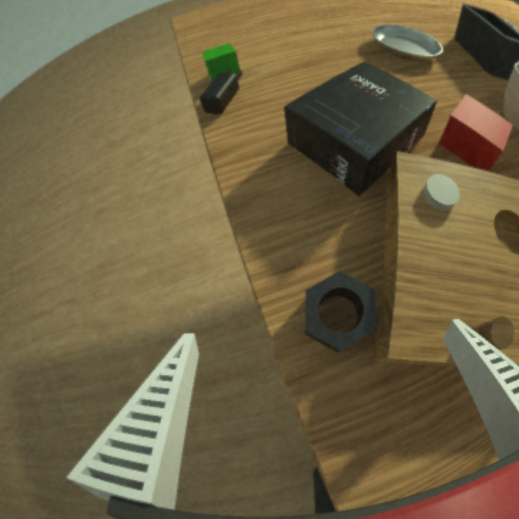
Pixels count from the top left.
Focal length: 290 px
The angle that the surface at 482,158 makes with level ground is 90°.
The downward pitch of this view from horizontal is 67°.
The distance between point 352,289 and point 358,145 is 3 inches.
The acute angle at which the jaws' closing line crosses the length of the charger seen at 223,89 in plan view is 70°.
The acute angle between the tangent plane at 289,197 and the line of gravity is 90°.
